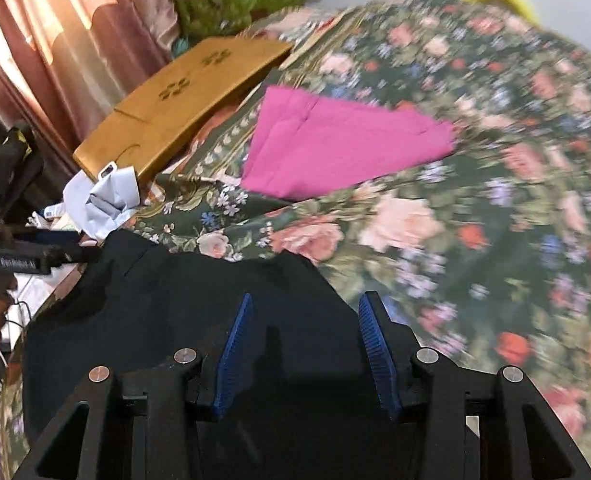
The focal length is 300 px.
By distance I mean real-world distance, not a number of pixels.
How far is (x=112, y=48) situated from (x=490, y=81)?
1575mm

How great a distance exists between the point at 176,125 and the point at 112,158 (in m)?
0.150

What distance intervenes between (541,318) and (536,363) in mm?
34

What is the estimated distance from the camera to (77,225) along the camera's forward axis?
1.778ft

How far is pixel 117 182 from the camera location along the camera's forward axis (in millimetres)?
412

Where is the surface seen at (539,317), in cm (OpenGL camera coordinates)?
(17.4, -5.8, -15.5)

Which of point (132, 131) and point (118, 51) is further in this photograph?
point (118, 51)

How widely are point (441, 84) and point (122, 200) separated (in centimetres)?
53.7

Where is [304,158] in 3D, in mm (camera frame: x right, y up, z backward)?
(10, 94, -333)

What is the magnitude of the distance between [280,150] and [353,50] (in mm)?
241

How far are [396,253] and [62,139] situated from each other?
1.648 meters

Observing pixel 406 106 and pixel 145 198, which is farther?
pixel 145 198

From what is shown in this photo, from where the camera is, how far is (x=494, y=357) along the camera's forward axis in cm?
15.4

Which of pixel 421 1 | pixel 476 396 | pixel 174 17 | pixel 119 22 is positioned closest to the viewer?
pixel 476 396

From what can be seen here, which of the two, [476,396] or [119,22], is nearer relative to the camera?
[476,396]

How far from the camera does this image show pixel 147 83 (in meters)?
0.621

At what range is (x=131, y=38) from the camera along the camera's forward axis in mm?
1078

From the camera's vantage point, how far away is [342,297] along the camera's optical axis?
7.37 inches

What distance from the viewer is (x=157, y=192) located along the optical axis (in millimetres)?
468

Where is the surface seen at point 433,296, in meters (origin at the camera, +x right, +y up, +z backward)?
(0.092, -0.039, -0.181)

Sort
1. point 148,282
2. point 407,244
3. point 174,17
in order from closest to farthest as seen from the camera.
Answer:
point 407,244 < point 148,282 < point 174,17

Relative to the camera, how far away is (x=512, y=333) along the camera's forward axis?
6.19 inches

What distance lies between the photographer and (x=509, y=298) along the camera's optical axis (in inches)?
6.54
